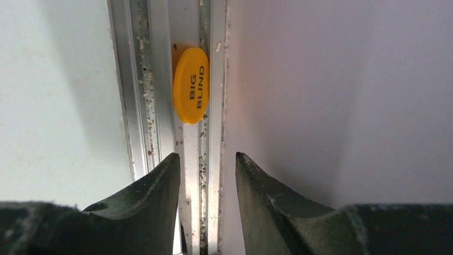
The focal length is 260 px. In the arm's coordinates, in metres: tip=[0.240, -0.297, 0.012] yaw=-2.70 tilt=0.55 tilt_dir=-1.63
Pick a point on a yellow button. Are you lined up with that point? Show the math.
Yellow button: at (190, 86)
Where the gripper would land: (190, 126)
Offset right in the image ≈ -0.003 m
Offset up in the image ≈ 0.034 m
Image right, in the arm's axes = (cos(yaw), sin(yaw)) = (cos(-2.70), sin(-2.70)) = (-0.904, -0.427)
Image up, in the arm's axes = (-sin(yaw), cos(yaw)) = (0.427, -0.904)
Move = offset right × image right + offset up × image up = -0.003 × (-0.904, -0.427) + 0.034 × (0.427, -0.904) = (0.017, -0.029) m
Goal = tip + move = (0.240, -0.297) + (0.017, -0.029) = (0.257, -0.326) m
Length of the move = √(0.017² + (-0.029)²) = 0.034 m
Lined up (within 0.02 m)? 0.034 ≥ 0.02, so no
